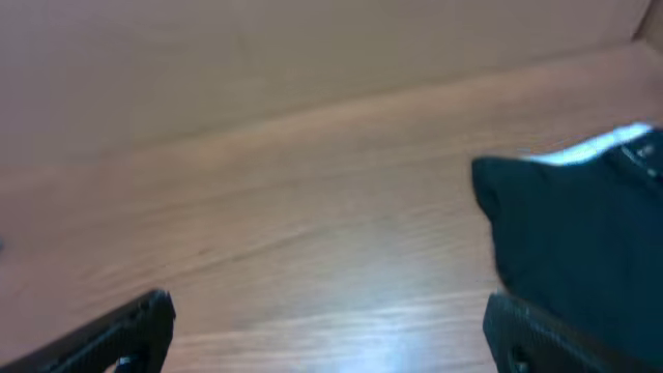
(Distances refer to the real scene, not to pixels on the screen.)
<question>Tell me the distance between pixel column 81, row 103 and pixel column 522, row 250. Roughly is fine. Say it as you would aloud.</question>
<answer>seventy-one centimetres</answer>
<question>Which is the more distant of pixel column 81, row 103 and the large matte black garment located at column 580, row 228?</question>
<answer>pixel column 81, row 103</answer>
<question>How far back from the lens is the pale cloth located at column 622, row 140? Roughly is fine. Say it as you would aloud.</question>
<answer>forty-two centimetres</answer>
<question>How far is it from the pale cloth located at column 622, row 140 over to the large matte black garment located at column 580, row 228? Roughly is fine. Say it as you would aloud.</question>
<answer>fourteen centimetres</answer>
